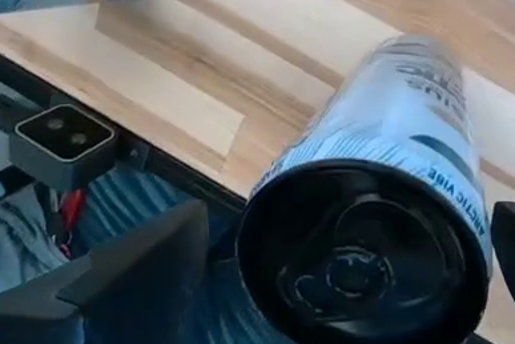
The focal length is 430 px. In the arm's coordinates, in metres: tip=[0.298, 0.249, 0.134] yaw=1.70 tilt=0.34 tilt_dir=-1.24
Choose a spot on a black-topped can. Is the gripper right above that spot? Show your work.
Black-topped can: at (363, 243)
Spot straight below the gripper: (350, 221)
Gap right in the picture ≈ 0.007 m
Gap up in the picture ≈ 0.005 m (measured parallel to the ground, though from here the point appears below the landing spot)
Picture right, in the arm's axes = (cos(yaw), sin(yaw)) = (cos(1.70), sin(1.70)) = (-0.129, 0.992)
Picture up, in the arm's axes = (-sin(yaw), cos(yaw)) = (-0.992, -0.129)
Move = gap right × picture right + gap up × picture up = 0.007 × (-0.129, 0.992) + 0.005 × (-0.992, -0.129) = (-0.006, 0.006) m
New position = tip + move = (0.298, 0.249) + (-0.006, 0.006) = (0.292, 0.255) m
Distance to move = √((-0.006)² + 0.006²) = 0.008 m
Lined up (within 0.02 m)? 0.008 < 0.02, so yes
